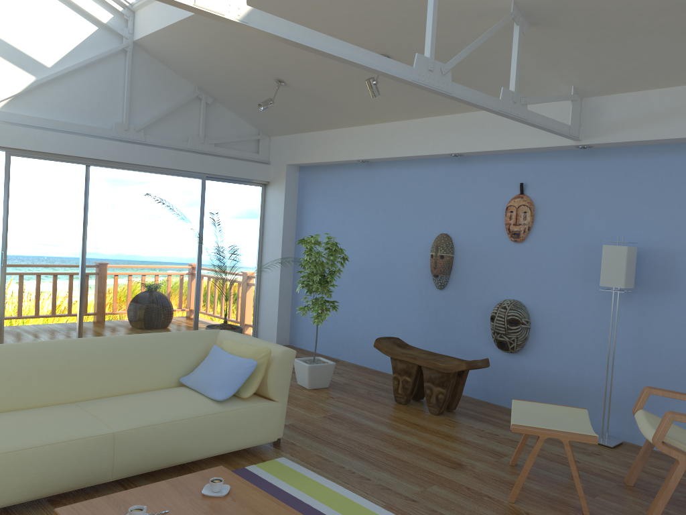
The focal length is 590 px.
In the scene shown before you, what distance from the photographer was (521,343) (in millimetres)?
5002

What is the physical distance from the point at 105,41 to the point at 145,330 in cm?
301

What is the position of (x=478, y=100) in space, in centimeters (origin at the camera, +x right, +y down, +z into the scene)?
(82, -95, 359)

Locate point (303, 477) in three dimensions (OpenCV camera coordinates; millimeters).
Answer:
(-223, 1252, 3380)

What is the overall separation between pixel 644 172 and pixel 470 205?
1515 mm

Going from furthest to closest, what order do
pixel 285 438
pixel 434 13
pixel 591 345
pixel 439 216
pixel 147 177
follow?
pixel 147 177 → pixel 439 216 → pixel 591 345 → pixel 285 438 → pixel 434 13

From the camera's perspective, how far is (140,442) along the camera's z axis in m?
3.13

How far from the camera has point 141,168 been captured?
6.26 m

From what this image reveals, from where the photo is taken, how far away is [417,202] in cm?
592

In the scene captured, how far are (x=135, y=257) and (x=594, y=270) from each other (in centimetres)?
449

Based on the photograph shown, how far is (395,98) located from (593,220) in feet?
6.70

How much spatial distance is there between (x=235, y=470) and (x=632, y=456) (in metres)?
2.71

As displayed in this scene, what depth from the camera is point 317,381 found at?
211 inches

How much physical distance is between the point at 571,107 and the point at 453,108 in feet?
3.79

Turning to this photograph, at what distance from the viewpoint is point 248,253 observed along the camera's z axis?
24.1ft

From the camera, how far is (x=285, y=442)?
156 inches

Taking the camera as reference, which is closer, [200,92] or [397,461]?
[397,461]

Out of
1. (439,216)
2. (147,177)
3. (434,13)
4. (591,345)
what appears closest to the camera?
(434,13)

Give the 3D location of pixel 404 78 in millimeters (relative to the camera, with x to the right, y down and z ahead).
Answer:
(318, -925, 3078)

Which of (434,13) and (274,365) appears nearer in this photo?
(434,13)

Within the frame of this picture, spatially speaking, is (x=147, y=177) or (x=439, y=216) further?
(x=147, y=177)

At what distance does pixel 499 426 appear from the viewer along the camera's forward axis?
461 centimetres

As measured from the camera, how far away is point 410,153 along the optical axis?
5729 mm
